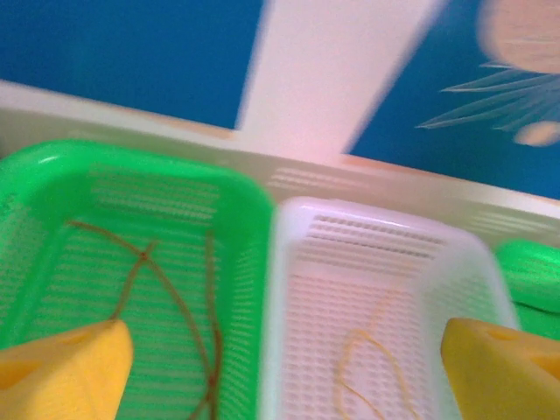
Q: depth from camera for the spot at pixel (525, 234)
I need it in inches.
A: 21.2 in
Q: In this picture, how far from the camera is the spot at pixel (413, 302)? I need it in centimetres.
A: 44.8 cm
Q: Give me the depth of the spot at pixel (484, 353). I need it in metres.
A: 0.076 m
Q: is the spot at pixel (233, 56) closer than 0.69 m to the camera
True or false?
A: True
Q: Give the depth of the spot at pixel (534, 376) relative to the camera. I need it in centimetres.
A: 6.3 cm
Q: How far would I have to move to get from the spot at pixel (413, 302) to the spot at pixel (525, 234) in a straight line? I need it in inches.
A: 9.7 in
